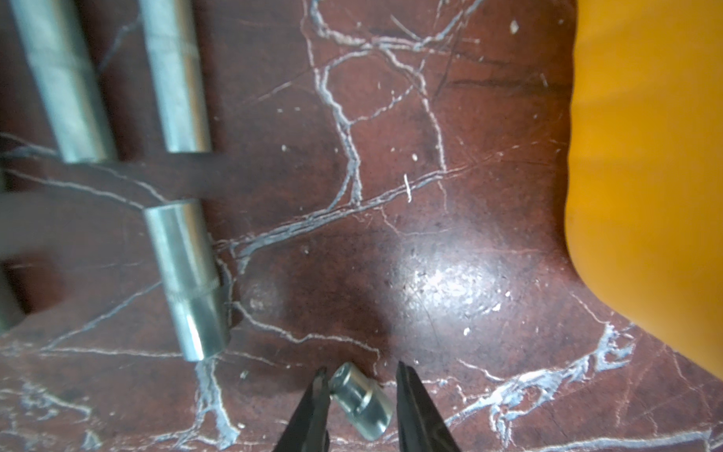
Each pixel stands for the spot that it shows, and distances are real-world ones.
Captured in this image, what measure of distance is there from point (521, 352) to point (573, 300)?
0.030 meters

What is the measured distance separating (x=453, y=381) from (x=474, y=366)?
0.43 inches

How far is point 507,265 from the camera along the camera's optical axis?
4.05 inches

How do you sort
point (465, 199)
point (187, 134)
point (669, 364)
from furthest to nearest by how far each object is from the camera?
point (669, 364), point (465, 199), point (187, 134)

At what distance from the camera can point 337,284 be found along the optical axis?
0.099 m

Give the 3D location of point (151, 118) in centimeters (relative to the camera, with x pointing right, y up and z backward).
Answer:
(-6.4, 3.1, -8.2)

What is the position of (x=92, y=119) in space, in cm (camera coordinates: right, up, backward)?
(-7.4, 2.8, -7.4)

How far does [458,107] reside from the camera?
8.9cm

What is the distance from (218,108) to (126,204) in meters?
0.043

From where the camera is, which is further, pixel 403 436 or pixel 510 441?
pixel 510 441

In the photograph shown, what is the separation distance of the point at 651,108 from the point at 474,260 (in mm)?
61

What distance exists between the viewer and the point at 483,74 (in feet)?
0.287

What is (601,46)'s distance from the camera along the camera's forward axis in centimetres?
7.3

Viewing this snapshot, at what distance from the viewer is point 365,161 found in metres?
0.090

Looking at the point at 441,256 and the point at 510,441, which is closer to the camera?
the point at 441,256

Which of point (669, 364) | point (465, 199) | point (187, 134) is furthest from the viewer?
point (669, 364)

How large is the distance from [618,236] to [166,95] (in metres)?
0.129

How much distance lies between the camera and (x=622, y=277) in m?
0.074

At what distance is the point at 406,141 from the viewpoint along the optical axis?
0.295 feet

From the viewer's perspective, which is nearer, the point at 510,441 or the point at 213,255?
the point at 213,255

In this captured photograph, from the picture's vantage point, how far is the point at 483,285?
10.4cm

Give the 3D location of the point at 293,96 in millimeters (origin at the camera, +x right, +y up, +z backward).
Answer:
(-22, 38, -84)

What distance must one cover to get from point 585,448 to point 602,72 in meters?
0.159
